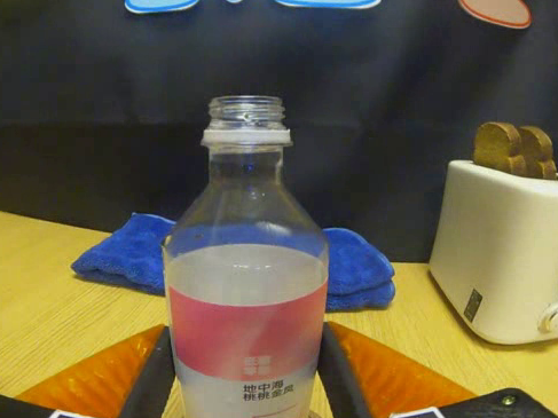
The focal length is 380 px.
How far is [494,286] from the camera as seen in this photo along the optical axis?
254mm

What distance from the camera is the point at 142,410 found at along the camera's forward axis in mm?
89

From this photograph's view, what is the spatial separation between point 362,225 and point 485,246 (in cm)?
20.2

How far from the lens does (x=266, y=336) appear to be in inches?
4.17

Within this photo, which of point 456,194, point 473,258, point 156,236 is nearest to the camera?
point 473,258

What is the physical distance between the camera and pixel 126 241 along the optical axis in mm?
400

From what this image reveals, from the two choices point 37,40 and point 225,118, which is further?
point 37,40

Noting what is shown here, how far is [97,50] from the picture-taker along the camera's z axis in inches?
15.92

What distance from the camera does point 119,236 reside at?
16.10 inches

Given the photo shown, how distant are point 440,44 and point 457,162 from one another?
0.178 metres

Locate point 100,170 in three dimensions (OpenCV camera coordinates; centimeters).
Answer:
(-24.5, -5.7, 45.9)

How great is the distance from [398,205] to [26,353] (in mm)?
441

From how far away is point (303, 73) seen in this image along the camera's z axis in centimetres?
41.2

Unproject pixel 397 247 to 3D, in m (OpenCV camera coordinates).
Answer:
(0.158, 0.061, 0.472)

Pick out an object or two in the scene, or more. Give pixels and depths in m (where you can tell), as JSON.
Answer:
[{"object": "white toaster", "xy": [521, 251], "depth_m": 0.231}, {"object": "clear water bottle", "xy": [248, 302]}]

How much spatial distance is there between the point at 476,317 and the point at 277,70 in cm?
37.0

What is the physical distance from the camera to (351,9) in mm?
386
